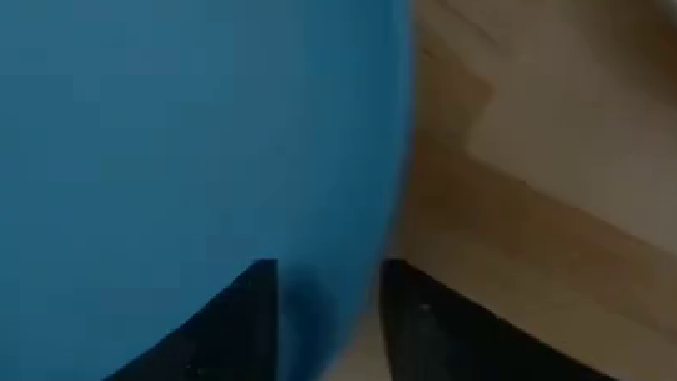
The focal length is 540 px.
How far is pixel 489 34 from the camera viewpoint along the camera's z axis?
107 millimetres

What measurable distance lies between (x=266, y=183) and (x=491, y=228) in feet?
0.154

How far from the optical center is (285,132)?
0.379 ft

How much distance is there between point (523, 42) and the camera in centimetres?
10.5

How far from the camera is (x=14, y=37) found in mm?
132

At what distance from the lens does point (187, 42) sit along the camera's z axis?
0.395 ft

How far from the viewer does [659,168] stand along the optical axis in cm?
10.0

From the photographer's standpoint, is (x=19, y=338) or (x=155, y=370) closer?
(x=155, y=370)

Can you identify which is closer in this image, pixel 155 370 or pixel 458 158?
pixel 155 370

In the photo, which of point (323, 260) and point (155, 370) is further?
point (323, 260)

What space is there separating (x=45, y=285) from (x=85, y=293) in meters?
0.013

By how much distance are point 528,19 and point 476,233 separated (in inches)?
1.65

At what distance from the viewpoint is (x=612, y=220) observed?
0.102 m

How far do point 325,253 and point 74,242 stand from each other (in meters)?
0.068

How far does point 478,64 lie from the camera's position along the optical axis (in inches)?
4.24

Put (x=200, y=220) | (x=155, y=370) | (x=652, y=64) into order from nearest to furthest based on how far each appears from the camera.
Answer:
(x=155, y=370) < (x=652, y=64) < (x=200, y=220)

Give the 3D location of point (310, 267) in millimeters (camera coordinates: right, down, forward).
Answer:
(-6, 16, 112)

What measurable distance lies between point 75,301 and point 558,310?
4.37 inches

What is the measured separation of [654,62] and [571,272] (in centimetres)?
4.0

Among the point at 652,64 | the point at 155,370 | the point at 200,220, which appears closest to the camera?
the point at 155,370

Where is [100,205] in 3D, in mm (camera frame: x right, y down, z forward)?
(-59, 4, 129)

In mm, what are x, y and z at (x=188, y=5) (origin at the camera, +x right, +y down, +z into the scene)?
(-34, -42, 119)

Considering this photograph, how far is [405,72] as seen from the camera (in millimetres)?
100
